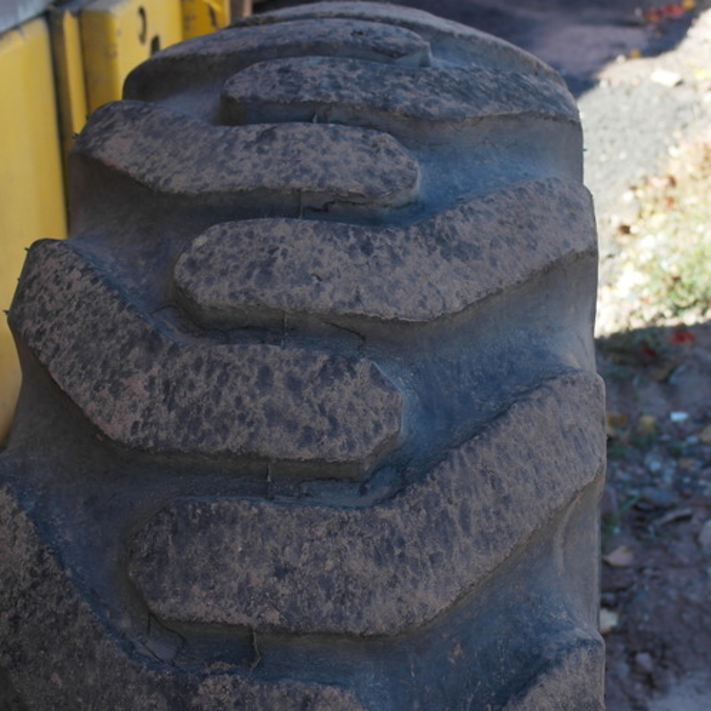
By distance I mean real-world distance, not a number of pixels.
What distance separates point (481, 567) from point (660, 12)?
5597mm

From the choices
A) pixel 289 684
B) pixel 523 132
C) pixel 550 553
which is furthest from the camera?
pixel 523 132

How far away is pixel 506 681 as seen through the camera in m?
0.92

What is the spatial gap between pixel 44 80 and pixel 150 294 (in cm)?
79

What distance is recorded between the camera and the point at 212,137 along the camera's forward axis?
1091 millimetres

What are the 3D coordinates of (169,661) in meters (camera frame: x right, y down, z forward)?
(-0.14, 0.23, 0.88)

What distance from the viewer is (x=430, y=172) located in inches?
44.7

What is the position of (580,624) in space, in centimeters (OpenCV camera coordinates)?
(20, 23, 100)

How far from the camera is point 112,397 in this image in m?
0.95

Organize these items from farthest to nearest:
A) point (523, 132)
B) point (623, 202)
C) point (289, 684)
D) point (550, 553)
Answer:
point (623, 202)
point (523, 132)
point (550, 553)
point (289, 684)

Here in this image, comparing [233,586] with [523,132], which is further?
[523,132]

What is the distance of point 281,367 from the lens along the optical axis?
36.4 inches

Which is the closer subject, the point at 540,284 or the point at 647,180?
the point at 540,284

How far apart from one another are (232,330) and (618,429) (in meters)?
1.79

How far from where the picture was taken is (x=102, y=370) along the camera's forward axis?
970 millimetres

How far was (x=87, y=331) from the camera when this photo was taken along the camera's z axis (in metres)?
1.00

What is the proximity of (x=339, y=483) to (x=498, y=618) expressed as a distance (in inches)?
6.9

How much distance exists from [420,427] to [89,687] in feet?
1.10

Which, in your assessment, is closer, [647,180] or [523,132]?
[523,132]

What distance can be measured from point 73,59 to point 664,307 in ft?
5.90

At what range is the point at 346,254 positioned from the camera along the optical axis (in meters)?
0.98

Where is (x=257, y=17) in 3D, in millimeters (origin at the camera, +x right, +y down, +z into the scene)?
(-124, -427, 1469)

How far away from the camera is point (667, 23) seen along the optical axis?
18.8 feet
